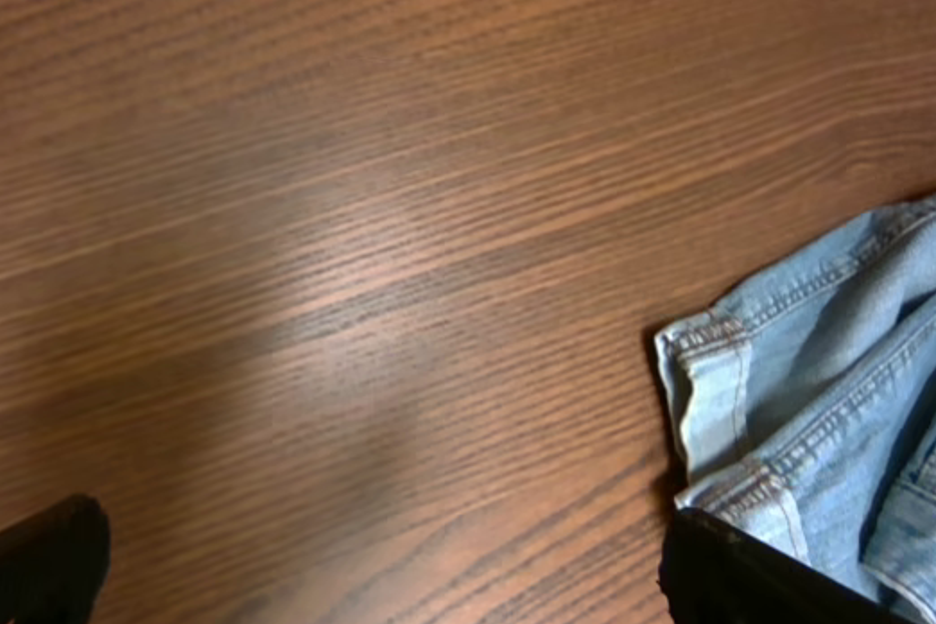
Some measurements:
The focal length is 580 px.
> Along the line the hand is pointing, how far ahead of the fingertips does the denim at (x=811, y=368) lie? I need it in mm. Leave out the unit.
143
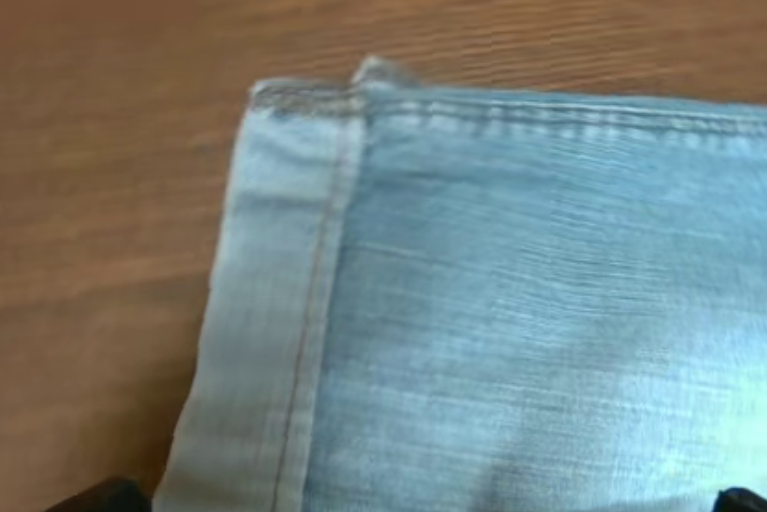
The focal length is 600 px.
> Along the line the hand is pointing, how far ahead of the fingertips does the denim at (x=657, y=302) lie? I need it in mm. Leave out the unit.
115
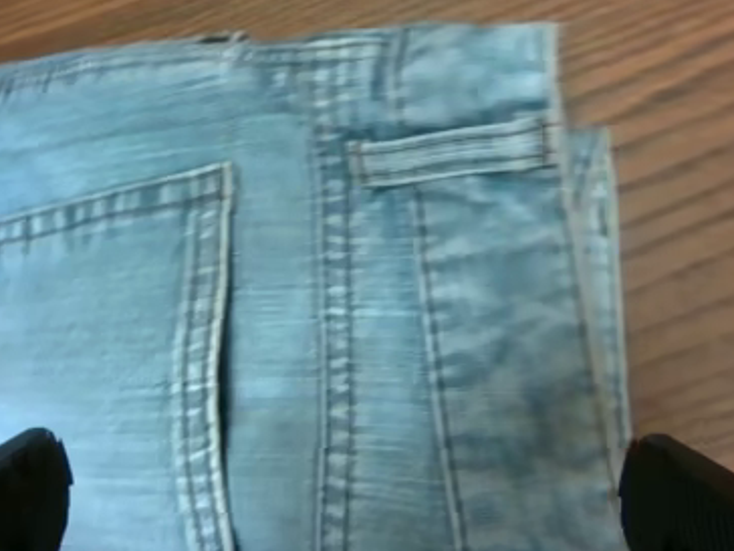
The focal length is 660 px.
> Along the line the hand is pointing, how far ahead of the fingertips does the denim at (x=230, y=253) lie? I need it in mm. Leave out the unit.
104
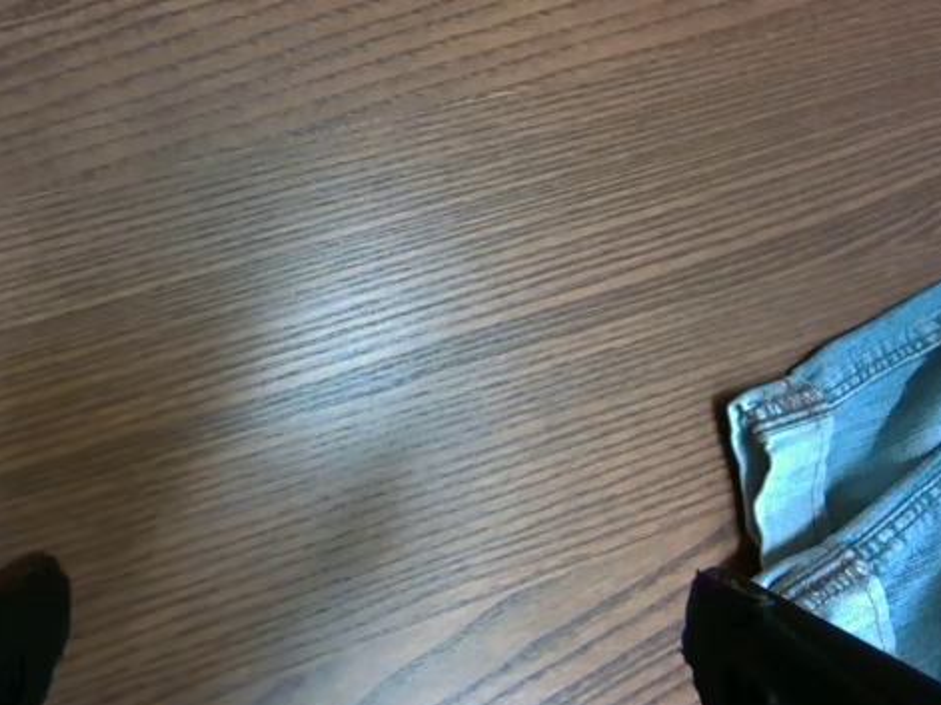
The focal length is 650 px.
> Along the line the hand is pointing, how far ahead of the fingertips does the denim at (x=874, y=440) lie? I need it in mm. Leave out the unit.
145
